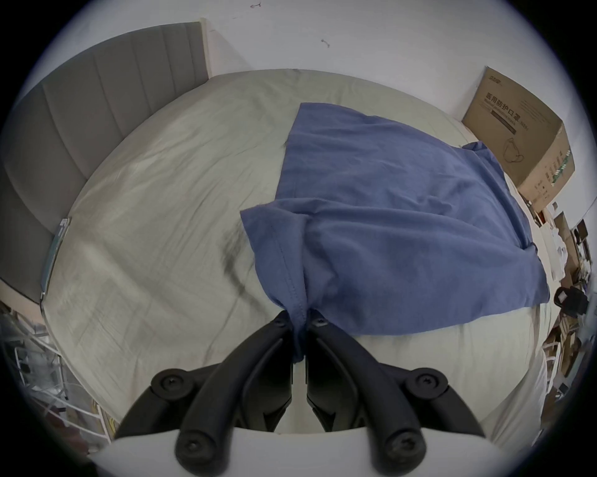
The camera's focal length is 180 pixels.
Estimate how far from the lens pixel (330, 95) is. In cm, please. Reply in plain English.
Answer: From the lens, pixel (330, 95) is about 35.1 centimeters away.
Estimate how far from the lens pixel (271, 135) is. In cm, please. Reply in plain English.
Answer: From the lens, pixel (271, 135) is about 22.4 centimeters away.
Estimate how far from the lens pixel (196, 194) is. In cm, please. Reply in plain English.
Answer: From the lens, pixel (196, 194) is about 16.6 centimeters away.
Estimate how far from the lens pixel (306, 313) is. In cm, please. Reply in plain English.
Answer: From the lens, pixel (306, 313) is about 10.3 centimeters away.
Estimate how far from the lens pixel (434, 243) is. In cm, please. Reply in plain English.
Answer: From the lens, pixel (434, 243) is about 15.0 centimeters away.
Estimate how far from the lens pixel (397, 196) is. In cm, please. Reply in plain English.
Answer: From the lens, pixel (397, 196) is about 17.7 centimeters away.
